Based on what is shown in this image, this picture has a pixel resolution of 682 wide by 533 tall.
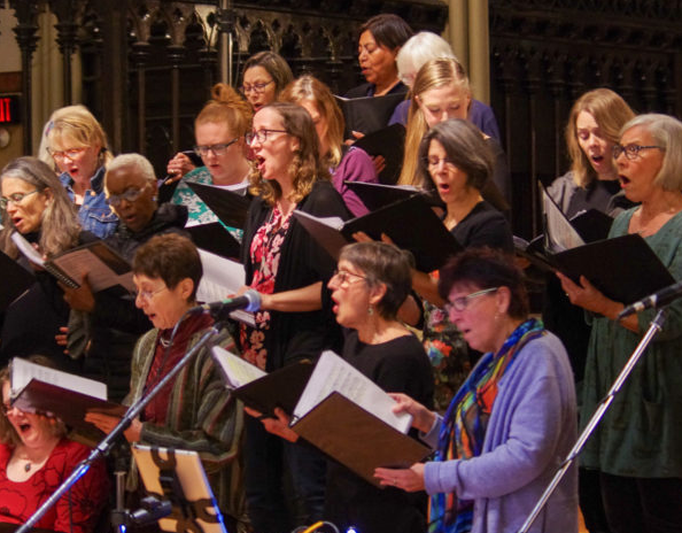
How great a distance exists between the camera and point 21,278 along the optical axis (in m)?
9.44

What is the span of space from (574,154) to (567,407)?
2.57 m

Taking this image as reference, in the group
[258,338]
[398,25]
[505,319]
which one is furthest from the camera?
[398,25]

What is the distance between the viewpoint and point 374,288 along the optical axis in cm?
775

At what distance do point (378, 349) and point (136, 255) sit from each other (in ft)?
3.61

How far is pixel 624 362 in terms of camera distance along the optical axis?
841 centimetres

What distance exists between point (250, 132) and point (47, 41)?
6045 mm

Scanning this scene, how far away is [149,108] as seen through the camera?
15530mm

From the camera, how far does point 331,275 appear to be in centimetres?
873

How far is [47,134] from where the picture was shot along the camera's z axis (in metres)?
10.9

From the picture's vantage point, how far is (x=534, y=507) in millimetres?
7089

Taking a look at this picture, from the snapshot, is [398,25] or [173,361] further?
[398,25]

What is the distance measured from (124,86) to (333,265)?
408 centimetres

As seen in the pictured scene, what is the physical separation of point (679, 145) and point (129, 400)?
172cm

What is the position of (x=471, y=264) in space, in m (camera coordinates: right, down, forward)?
(0.29, 0.00, 7.28)

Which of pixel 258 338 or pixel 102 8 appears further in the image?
pixel 102 8

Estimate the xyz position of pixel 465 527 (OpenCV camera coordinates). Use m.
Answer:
(0.28, 0.59, 7.42)

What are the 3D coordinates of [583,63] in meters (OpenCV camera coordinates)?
(1.25, -1.05, 16.88)

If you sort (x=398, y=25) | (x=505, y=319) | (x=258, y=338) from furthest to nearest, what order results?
(x=398, y=25) → (x=258, y=338) → (x=505, y=319)

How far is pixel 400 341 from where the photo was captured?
776 cm

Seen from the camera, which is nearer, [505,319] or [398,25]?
[505,319]

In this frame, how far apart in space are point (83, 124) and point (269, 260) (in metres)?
2.00

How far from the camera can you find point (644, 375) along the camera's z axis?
27.1 ft
